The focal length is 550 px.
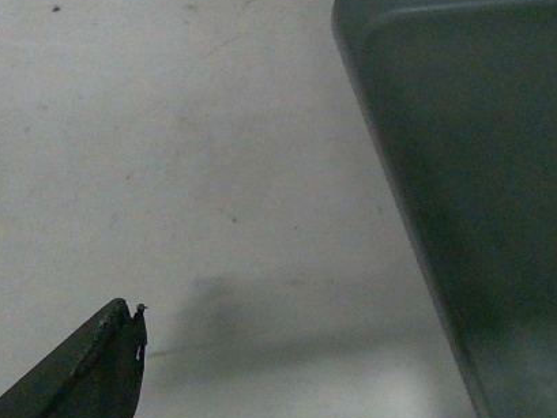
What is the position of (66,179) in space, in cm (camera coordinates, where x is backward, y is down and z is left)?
(-14.9, -0.8, 5.7)

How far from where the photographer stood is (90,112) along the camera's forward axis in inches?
6.45

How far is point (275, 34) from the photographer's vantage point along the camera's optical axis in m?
0.187

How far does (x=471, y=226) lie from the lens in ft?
0.455

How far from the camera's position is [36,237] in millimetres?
139

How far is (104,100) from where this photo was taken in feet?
0.548

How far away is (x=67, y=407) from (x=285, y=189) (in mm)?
83

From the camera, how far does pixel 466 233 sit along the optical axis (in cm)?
13.7

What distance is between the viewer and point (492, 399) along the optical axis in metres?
0.113

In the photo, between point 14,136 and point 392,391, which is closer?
point 392,391

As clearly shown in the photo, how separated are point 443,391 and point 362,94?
0.089 m

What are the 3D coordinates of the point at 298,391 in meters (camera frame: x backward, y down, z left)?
(-0.117, 0.039, -0.004)

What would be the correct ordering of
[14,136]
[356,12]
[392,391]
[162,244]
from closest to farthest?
[392,391], [162,244], [14,136], [356,12]

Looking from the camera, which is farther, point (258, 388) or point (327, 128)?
point (327, 128)

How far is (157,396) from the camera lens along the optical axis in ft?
0.383

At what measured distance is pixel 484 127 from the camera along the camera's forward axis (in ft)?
0.525

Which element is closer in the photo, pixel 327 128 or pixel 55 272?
pixel 55 272

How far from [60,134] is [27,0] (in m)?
0.071

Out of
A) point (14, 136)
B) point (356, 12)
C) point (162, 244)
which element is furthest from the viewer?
point (356, 12)

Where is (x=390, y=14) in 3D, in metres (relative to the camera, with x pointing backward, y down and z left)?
(-0.187, -0.068, -0.039)

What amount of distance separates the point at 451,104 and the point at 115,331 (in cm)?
12.1

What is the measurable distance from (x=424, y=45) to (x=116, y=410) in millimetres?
146

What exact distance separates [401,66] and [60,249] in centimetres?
11.5
